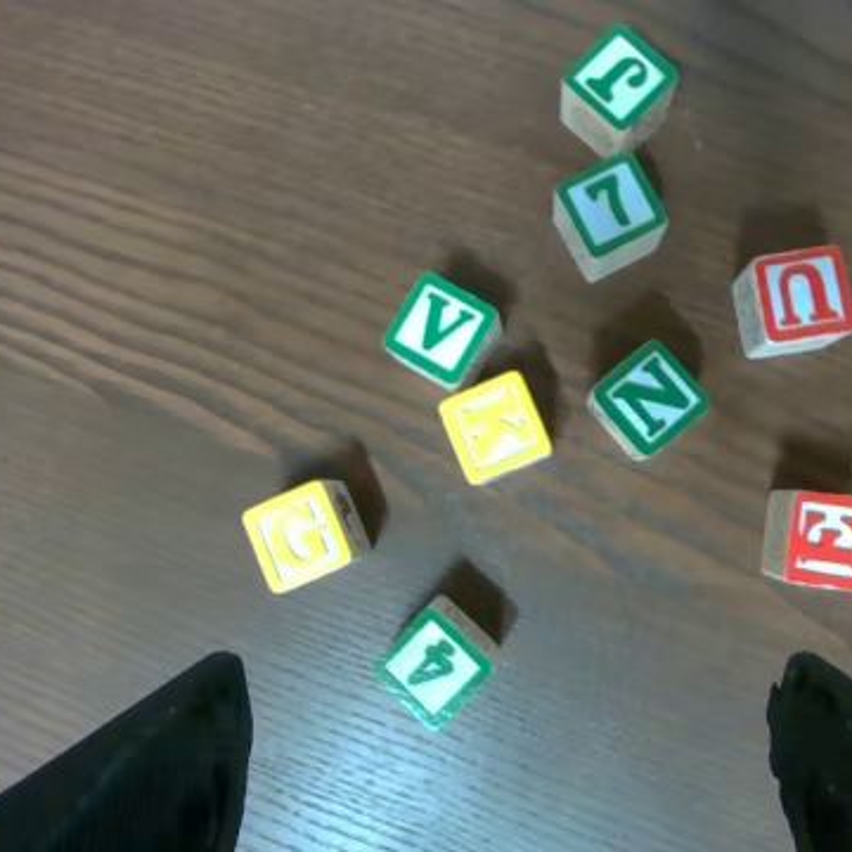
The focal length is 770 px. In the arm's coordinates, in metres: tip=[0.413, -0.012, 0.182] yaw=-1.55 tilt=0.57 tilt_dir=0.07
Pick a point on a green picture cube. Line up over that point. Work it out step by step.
Green picture cube: at (649, 401)
Where the gripper would land: (517, 577)
Error right in the picture ≈ 0.044 m
Error up in the picture ≈ 0.061 m
Picture right, in the arm's axes = (cos(yaw), sin(yaw)) = (cos(-1.55), sin(-1.55)) = (0.021, -1.000)
Picture up, in the arm's axes = (-sin(yaw), cos(yaw)) = (1.000, 0.021)
Move = error right · picture right + error up · picture up = 0.044 · (0.021, -1.000) + 0.061 · (1.000, 0.021) = (0.062, -0.043) m
New position = tip + move = (0.413, -0.012) + (0.062, -0.043) = (0.475, -0.055) m
Distance to move = √(0.062² + (-0.043)²) = 0.075 m
Lined up before the move (within 0.02 m)? 0.075 ≥ 0.02, so no
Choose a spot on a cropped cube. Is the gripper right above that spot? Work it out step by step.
Cropped cube: at (623, 79)
Where the gripper would land: (517, 577)
Error right in the picture ≈ 0.037 m
Error up in the picture ≈ 0.173 m
Picture right, in the arm's axes = (cos(yaw), sin(yaw)) = (cos(-1.55), sin(-1.55)) = (0.021, -1.000)
Picture up, in the arm's axes = (-sin(yaw), cos(yaw)) = (1.000, 0.021)
Move = error right · picture right + error up · picture up = 0.037 · (0.021, -1.000) + 0.173 · (1.000, 0.021) = (0.174, -0.033) m
New position = tip + move = (0.413, -0.012) + (0.174, -0.033) = (0.587, -0.045) m
Distance to move = √(0.174² + (-0.033)²) = 0.177 m
Lined up (within 0.02 m)? 0.177 ≥ 0.02, so no
